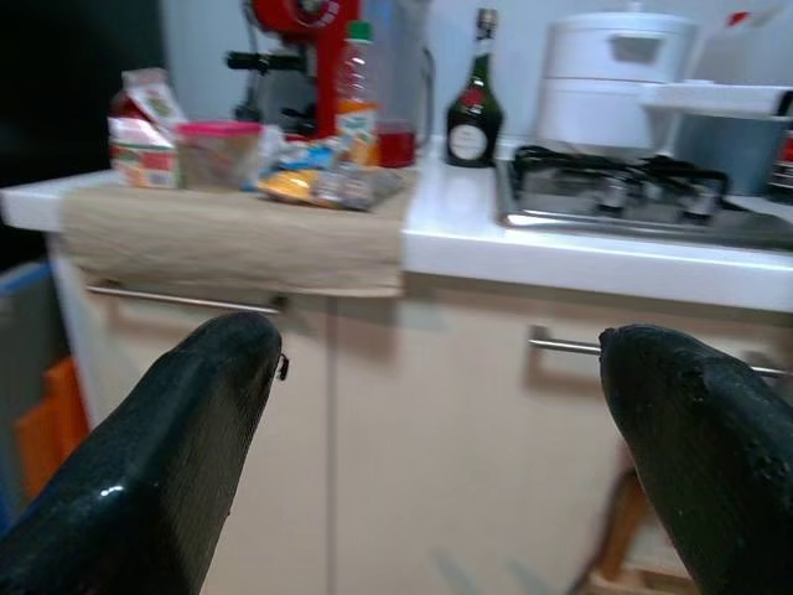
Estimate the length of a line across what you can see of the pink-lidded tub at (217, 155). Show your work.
Physical size: about 7.8 cm
Opposite edges: (179, 155), (257, 155)
Size in pixels = 257 - 179 = 78 px
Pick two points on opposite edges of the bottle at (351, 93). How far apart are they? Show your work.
Physical size: about 4.6 cm
Opposite edges: (338, 94), (376, 93)
Size in pixels = sqrt((376 - 338)^2 + (94 - 93)^2) = 38 px
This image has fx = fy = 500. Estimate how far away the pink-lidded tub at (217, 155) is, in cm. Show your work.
Depth = focal length * physical size / size in pixels = 500 * 7.8 / 78 = 50.0 cm
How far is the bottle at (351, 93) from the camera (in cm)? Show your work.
Depth = focal length * physical size / size in pixels = 500 * 4.6 / 38 = 60.5 cm
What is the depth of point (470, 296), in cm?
43.8
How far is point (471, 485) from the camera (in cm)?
51.0
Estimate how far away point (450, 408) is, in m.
0.48
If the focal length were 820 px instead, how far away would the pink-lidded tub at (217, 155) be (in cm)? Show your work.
Depth = focal length * physical size / size in pixels = 820 * 7.8 / 78 = 82.0 cm
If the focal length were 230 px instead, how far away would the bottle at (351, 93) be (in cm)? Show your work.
Depth = focal length * physical size / size in pixels = 230 * 4.6 / 38 = 27.8 cm
